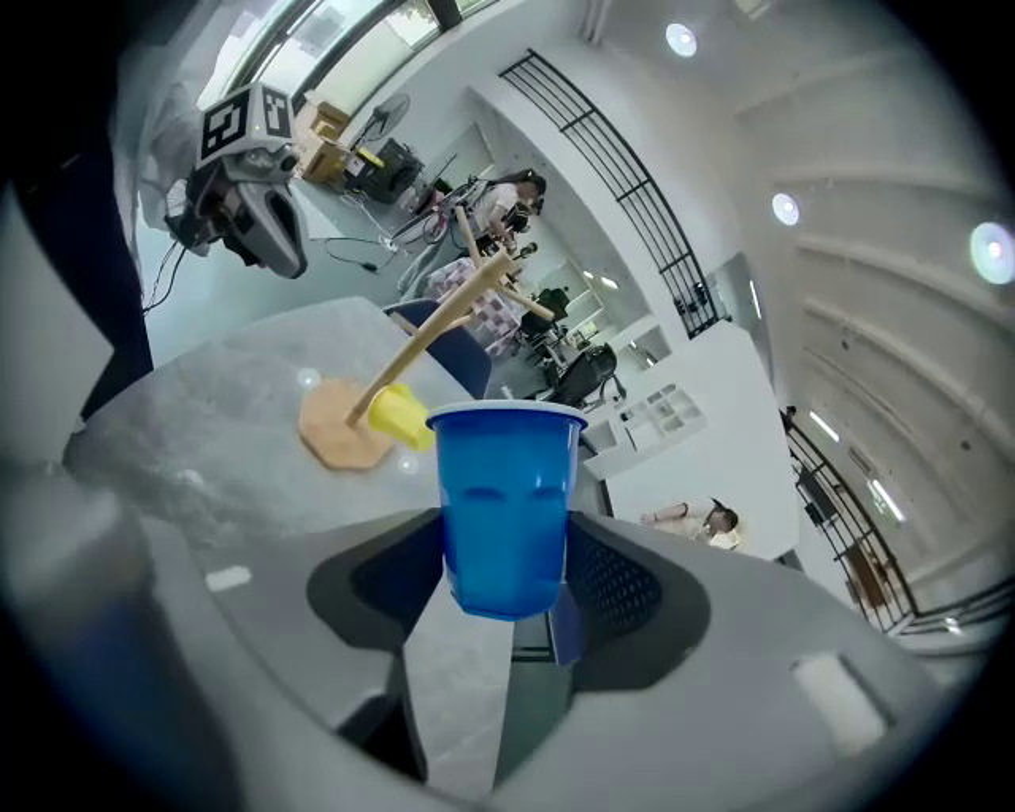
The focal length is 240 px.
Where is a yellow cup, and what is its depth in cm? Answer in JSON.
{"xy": [397, 413], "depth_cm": 28.0}
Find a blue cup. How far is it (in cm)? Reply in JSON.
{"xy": [505, 455], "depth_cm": 8.1}
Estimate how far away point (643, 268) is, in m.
3.73
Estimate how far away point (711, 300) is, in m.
3.93
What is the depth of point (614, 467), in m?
3.49
